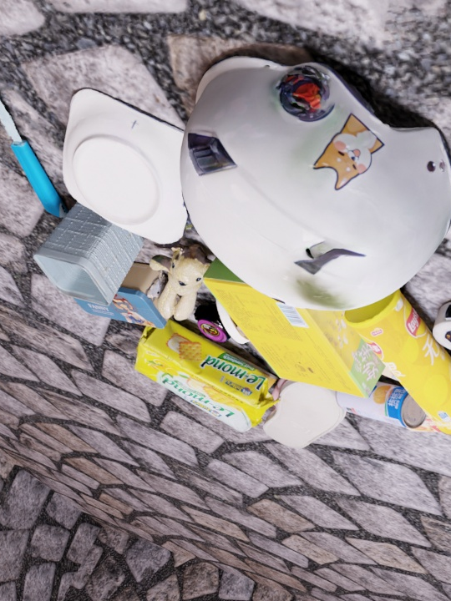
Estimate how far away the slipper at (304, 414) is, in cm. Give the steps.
Opposite edges: (279, 386), (345, 414)
True size across the line of sight ≈ 11.6 cm
Size in the image = √((345 - 279)² + (414 - 386)²) = 72 px
Focal length ≈ 770 px
Distance = focal length · true size / size in the image = 770 · 11.6 / 72 = 124.1 cm
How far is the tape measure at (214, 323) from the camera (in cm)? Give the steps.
Opposite edges: (203, 304), (220, 343)
True size across the line of sight ≈ 6.3 cm
Size in the image = √((220 - 203)² + (343 - 304)²) = 43 px
Distance = focal length · true size / size in the image = 770 · 6.3 / 43 = 112.8 cm
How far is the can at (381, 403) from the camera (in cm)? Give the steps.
Opposite edges: (335, 393), (426, 415)
True size across the line of sight ≈ 13.0 cm
Size in the image = √((426 - 335)² + (415 - 393)²) = 94 px
Distance = focal length · true size / size in the image = 770 · 13.0 / 94 = 106.5 cm
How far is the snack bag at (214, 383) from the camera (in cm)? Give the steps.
Opposite edges: (139, 338), (270, 411)
True size across the line of sight ≈ 23.9 cm
Size in the image = √((270 - 139)² + (411 - 338)²) = 150 px
Distance = focal length · true size / size in the image = 770 · 23.9 / 150 = 122.7 cm
